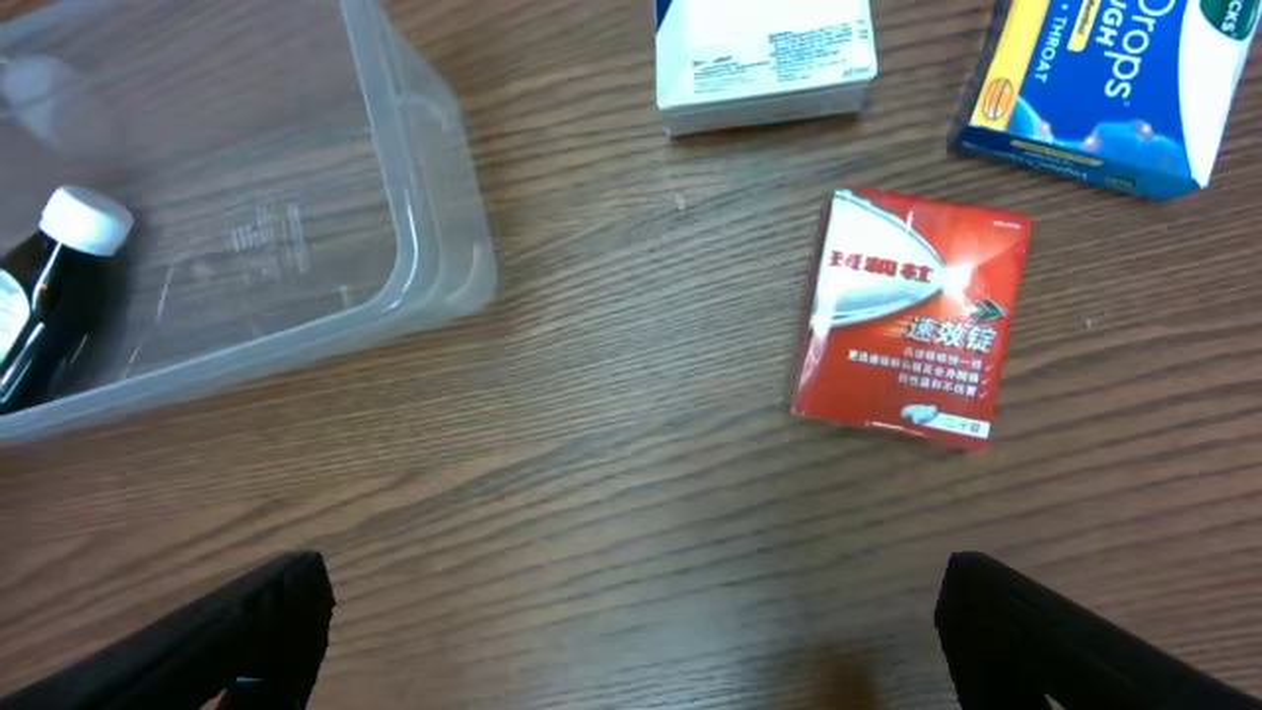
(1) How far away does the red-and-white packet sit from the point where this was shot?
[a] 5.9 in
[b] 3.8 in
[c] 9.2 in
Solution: c
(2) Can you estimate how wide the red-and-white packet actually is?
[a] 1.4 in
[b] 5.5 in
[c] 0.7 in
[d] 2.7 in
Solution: d
